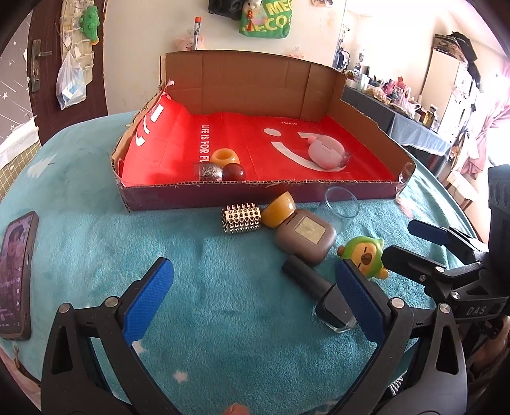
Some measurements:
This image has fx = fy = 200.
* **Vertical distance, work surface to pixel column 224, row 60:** 11.5 cm
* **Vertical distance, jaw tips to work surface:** 2.6 cm
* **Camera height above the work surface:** 14.3 cm
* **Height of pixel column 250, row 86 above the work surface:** 6.4 cm
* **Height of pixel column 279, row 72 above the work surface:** 10.1 cm
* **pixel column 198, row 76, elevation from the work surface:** 8.2 cm
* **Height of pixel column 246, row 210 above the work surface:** 2.1 cm
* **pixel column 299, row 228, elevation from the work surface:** 1.6 cm
